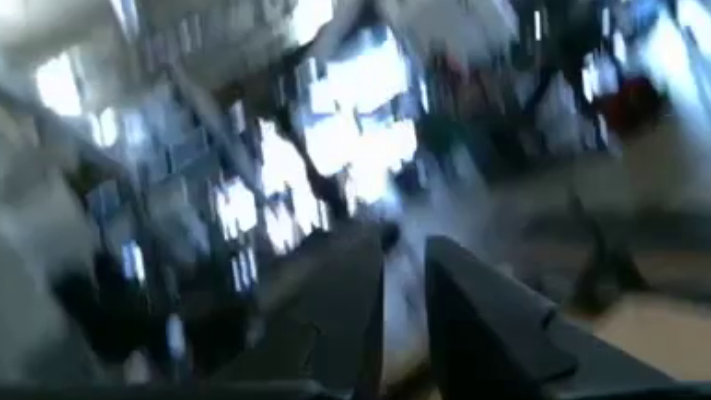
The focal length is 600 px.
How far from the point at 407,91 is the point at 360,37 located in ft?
1.66

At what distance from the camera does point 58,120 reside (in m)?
3.59

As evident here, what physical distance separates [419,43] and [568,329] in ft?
13.86

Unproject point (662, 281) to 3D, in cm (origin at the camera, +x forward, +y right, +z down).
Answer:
(235.6, 118.7, 31.0)

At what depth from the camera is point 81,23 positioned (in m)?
3.42

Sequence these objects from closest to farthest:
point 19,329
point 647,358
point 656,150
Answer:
point 647,358, point 19,329, point 656,150

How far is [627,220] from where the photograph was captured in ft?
10.02

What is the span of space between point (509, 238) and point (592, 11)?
5.164ft

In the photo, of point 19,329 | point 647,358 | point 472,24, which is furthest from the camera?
point 472,24

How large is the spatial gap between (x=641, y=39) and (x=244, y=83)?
2.63 metres

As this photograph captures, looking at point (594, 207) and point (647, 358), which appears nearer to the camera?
point (647, 358)

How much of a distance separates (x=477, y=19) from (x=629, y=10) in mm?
956

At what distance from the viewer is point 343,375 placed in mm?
62

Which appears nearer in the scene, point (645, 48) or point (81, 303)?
point (81, 303)

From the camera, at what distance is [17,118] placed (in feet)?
11.89

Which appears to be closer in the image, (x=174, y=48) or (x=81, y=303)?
(x=81, y=303)

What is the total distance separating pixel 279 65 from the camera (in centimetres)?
409.3

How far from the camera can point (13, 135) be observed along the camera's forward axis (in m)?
3.71

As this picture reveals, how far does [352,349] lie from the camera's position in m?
0.07

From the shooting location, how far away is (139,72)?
3814 mm

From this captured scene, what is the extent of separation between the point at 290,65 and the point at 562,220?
2.06m

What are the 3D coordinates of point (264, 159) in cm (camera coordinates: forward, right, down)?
(396.7, -60.0, -27.2)

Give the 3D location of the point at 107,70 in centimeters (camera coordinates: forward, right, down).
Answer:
(375.0, -156.7, -81.7)
